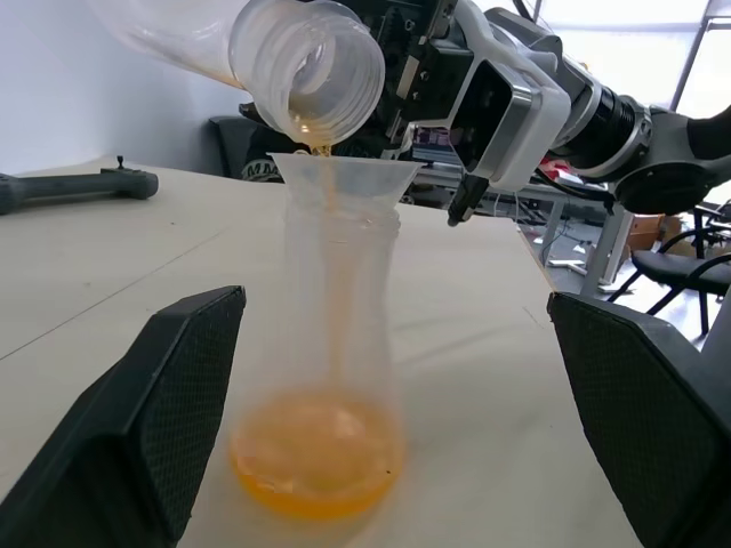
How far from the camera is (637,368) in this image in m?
0.07

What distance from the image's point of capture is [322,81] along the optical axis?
6.22 inches

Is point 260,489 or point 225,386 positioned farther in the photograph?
point 260,489

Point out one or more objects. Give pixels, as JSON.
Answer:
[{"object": "thin orange stream", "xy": [332, 274]}, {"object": "clear funnel", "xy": [342, 171]}]

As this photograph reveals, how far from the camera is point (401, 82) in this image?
0.603ft

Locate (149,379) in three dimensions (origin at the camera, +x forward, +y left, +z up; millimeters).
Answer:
(61, 29, -14)

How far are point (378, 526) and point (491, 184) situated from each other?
153mm

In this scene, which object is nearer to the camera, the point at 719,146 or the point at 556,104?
the point at 556,104

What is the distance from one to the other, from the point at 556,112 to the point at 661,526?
14.6 centimetres

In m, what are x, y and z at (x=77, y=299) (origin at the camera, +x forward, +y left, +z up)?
(0.338, 0.218, -0.017)

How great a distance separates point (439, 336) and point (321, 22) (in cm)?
25.3

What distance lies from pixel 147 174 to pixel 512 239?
547 millimetres

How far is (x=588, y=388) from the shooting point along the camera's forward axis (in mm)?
84

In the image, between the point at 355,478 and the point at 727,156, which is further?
the point at 727,156

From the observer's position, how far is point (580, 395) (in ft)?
0.29

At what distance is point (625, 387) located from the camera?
7.3cm

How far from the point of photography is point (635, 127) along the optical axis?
31.0 centimetres

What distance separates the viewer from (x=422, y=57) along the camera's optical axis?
0.18m
